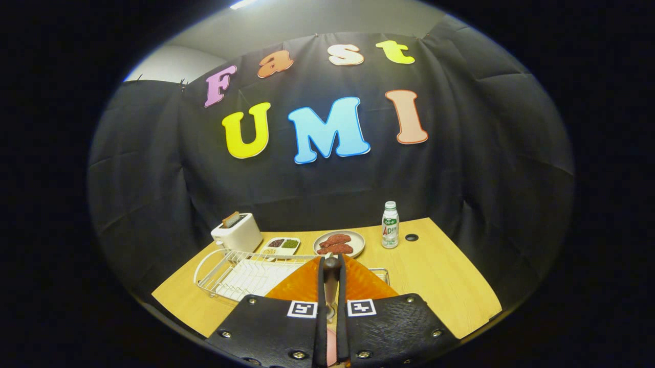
Work out which of the white dish rack at pixel (230, 271) and the orange plate at pixel (358, 283) is closer to the camera. Format: JSON
Answer: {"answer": "orange plate"}
Please tell me the depth of point (274, 73) as seen from the camera. Answer in cm. Format: JSON
Answer: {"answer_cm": 60.1}
Compare the depth of the wooden table at pixel (435, 276) and point (417, 225); which is closer to the camera? Format: JSON
Answer: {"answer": "wooden table at pixel (435, 276)"}
How much farther than point (375, 82) is point (461, 199) from the camera (cm)? Format: JSON
Answer: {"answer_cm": 9.1}
Depth estimate for point (404, 130), please. Answer in cm. Format: JSON
Answer: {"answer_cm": 61.1}
Estimate, in the real 3D scene, the distance from the white dish rack at pixel (230, 271) to the orange plate at pixel (358, 283). Answer in cm. Format: JSON
Answer: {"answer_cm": 61.4}
Point (417, 225) and the wooden table at pixel (435, 276): distance (cm)? Format: JSON
Answer: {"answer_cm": 33.8}
